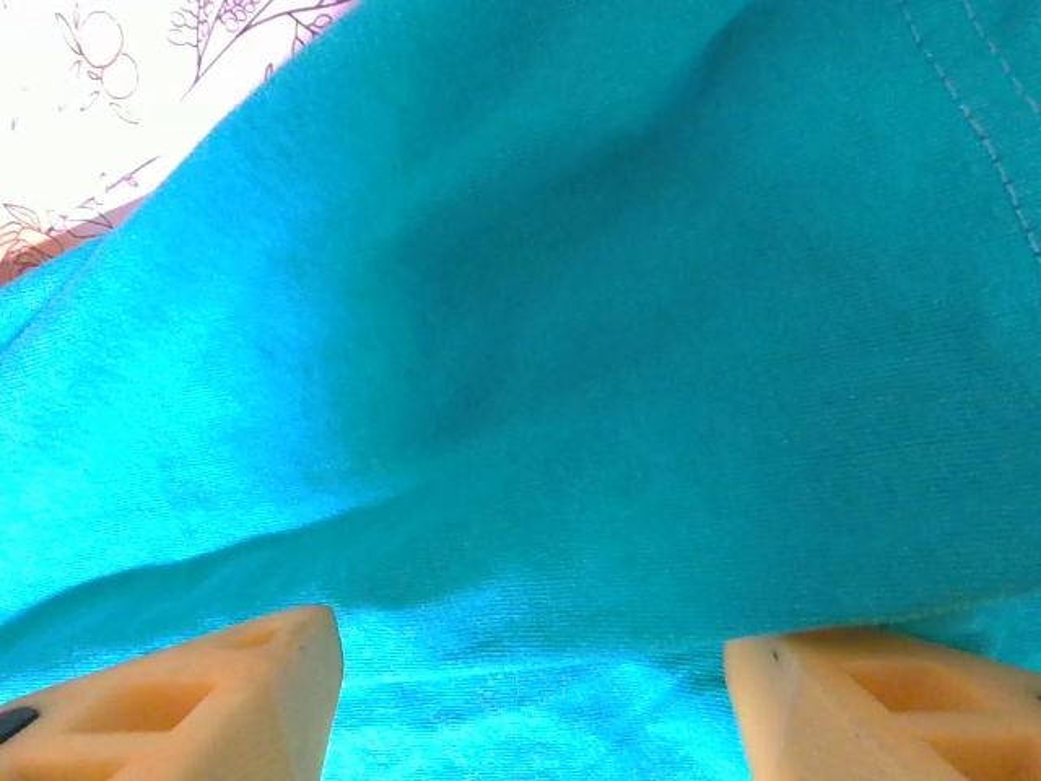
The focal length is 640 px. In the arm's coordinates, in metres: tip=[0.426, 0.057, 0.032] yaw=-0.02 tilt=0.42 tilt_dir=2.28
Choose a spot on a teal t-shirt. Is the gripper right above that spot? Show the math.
Teal t-shirt: pixel (579, 342)
Where the gripper would land: (533, 632)
Gap right in the picture ≈ 0.005 m
Gap up in the picture ≈ 0.042 m
Picture right, in the arm's axes = (cos(yaw), sin(yaw)) = (cos(-0.02), sin(-0.02)) = (1.000, -0.020)
Picture up, in the arm's axes = (-sin(yaw), cos(yaw)) = (0.020, 1.000)
Move = gap right × picture right + gap up × picture up = 0.005 × (1.000, -0.020) + 0.042 × (0.020, 1.000) = (0.006, 0.042) m
Target = tip + move = (0.426, 0.057) + (0.006, 0.042) = (0.432, 0.099) m
Distance to move = √(0.006² + 0.042²) = 0.042 m
Lined up (within 0.02 m)? 0.042 ≥ 0.02, so no
